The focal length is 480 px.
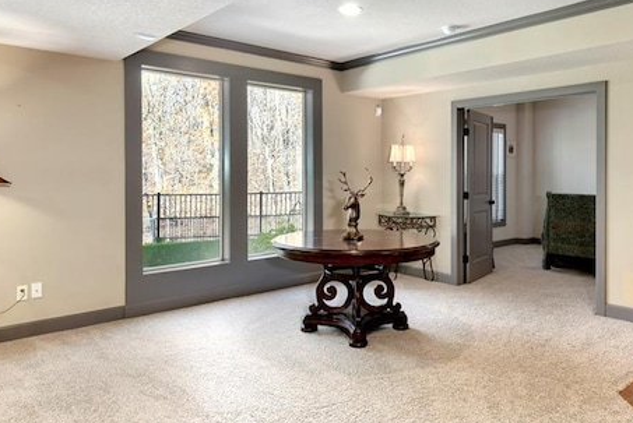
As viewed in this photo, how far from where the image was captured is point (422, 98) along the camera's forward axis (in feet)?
18.0

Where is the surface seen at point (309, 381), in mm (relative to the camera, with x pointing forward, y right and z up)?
(2895, -31, -998)

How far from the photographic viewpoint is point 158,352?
11.3 ft

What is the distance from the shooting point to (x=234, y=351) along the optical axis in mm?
3427

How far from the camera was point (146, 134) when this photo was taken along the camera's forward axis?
14.5 ft

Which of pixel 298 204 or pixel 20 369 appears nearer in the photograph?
pixel 20 369

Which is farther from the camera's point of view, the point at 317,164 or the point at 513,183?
the point at 513,183

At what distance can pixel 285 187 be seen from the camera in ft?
17.5

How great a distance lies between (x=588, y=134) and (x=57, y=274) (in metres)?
7.21

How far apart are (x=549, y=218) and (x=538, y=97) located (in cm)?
220

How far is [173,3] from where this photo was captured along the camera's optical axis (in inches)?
107

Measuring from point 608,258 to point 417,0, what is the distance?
2744mm

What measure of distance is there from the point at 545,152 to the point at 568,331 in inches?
195

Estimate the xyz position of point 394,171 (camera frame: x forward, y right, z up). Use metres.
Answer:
(5.92, 1.00, 0.52)

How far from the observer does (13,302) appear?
12.6 feet

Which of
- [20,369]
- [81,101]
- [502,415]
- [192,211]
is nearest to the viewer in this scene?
[502,415]

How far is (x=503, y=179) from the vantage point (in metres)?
7.85

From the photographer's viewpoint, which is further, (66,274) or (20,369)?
(66,274)

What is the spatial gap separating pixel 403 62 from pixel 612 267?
9.13 feet

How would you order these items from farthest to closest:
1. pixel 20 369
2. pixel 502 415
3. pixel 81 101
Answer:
pixel 81 101
pixel 20 369
pixel 502 415

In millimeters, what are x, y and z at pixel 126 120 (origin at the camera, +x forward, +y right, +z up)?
(4211, -1615, 789)

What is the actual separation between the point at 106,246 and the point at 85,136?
36.7 inches

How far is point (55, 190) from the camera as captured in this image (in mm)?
3950
